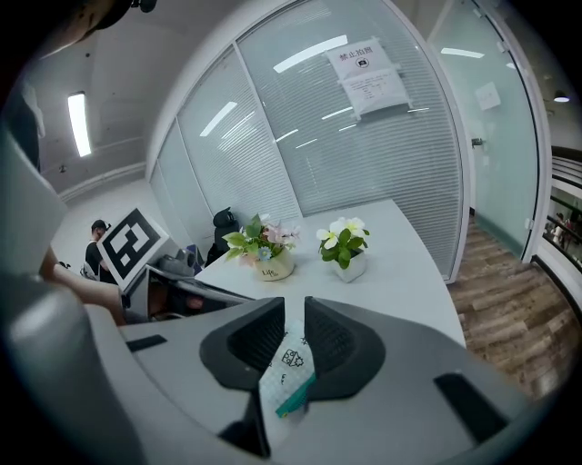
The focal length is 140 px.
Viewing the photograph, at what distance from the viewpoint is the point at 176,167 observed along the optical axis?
1423mm

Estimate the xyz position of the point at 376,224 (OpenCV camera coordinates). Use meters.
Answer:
(0.328, -0.023, 0.503)

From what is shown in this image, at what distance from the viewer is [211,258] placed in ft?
3.767

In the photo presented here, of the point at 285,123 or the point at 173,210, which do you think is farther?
the point at 173,210

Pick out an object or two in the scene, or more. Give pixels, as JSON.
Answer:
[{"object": "pen", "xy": [295, 394]}]

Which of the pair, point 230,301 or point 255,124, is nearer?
point 230,301

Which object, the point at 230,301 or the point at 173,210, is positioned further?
the point at 173,210

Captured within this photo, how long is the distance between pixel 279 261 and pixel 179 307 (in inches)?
12.25

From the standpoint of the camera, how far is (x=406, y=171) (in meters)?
0.614

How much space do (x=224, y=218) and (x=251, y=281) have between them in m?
0.969

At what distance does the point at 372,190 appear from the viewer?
2.436ft

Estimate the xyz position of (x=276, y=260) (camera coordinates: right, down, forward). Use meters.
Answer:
(-0.050, 0.087, 0.397)

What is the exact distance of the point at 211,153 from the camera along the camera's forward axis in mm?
1097

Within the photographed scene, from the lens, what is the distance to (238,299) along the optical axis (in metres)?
0.126

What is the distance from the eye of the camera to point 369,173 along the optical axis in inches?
27.88

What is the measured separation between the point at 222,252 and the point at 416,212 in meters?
1.516

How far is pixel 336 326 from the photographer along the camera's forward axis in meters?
0.067

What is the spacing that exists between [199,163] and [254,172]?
76.7cm
